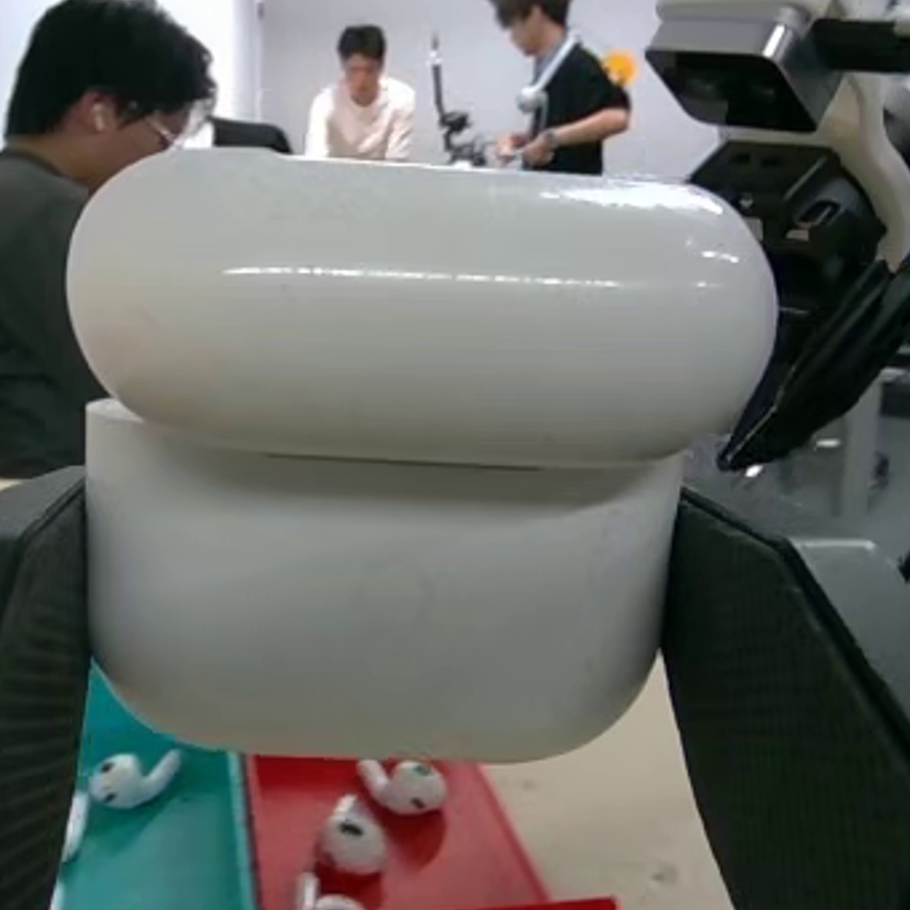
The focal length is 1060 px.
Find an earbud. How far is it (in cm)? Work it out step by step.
Position in the image: (413, 793)
Edge pixels: (368, 788), (445, 788)
Apparent size = 445 - 368 = 77 px
Actual size ≈ 2.4 cm
Distance from the camera = focal length × actual size / apparent size = 1060 × 2.4 / 77 = 33.0 cm
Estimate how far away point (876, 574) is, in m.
0.07
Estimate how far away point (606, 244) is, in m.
0.08
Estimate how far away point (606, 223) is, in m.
0.08
